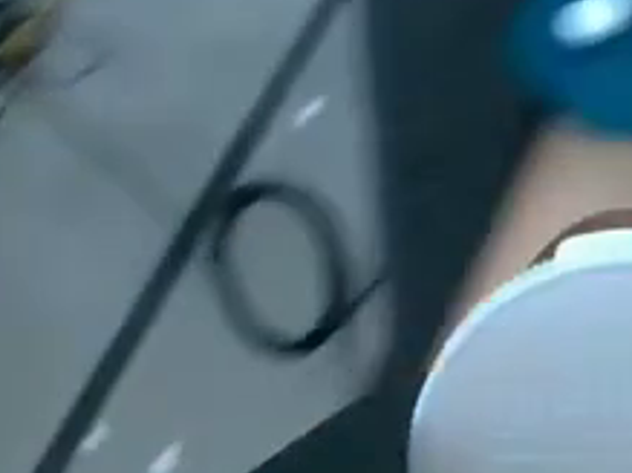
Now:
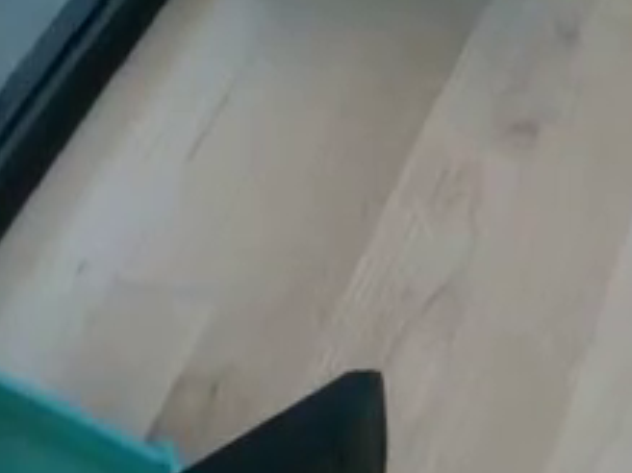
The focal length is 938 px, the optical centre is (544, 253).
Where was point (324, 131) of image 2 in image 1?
out of view
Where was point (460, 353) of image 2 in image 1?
out of view
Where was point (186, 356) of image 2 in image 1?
out of view
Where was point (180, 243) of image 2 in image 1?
hidden
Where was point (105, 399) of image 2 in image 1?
out of view
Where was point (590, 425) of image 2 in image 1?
out of view
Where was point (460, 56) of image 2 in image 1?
out of view
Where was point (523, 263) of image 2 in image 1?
out of view
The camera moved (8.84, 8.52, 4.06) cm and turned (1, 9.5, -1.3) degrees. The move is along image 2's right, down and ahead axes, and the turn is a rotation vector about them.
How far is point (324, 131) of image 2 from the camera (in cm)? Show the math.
Same point in image 1: out of view, so can't triangulate
Depth: about 38.4 cm
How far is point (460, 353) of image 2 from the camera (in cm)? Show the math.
Same point in image 1: out of view, so can't triangulate
Depth: about 32.1 cm
